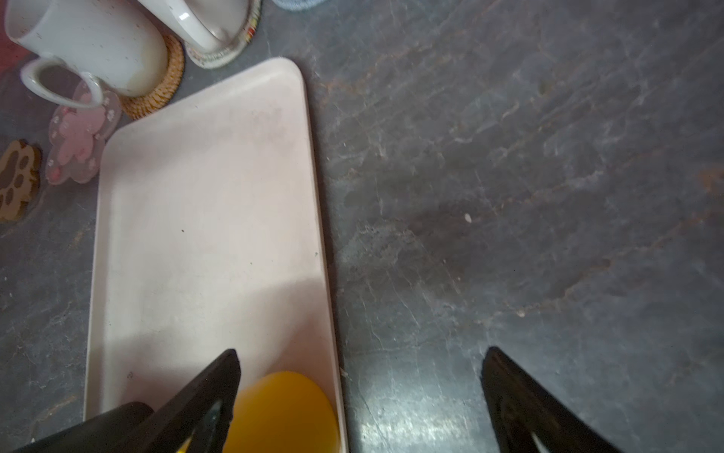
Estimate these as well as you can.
Prompt: When you look at this photo, can you tell me which of the two, the yellow cup near (281, 412) or the point at (342, 20), is positioned farther away from the camera that took it?
Response: The point at (342, 20).

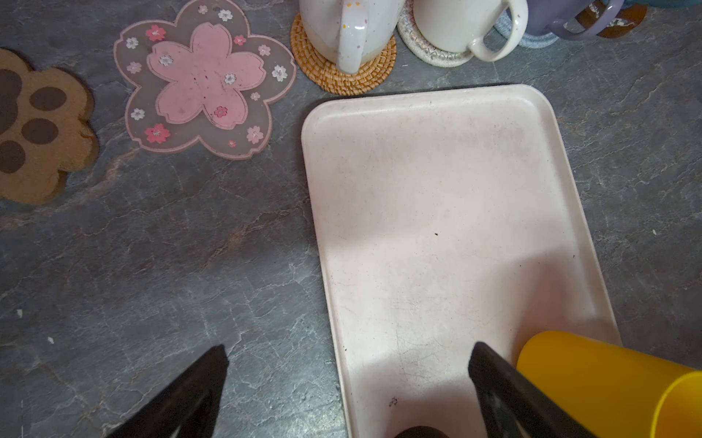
Prompt: When you look at this photo, can you tell me which of the two, the point at (286, 365) or the point at (534, 119), is positioned farther away from the camera that took it?
Response: The point at (534, 119).

